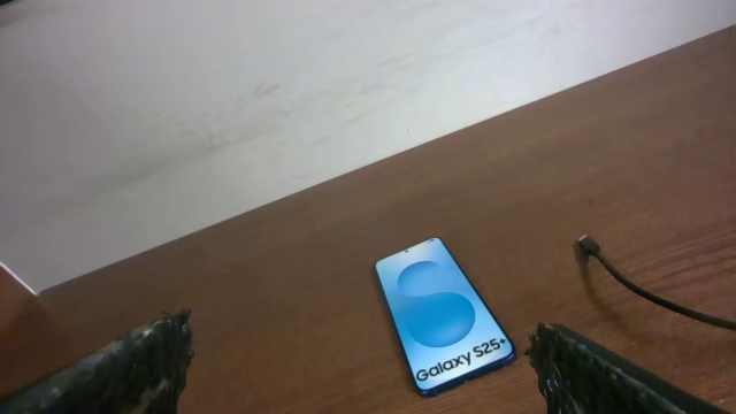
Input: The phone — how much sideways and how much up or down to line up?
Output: 65 millimeters to the right, 141 millimeters down
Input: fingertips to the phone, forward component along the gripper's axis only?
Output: Roughly 134 millimeters
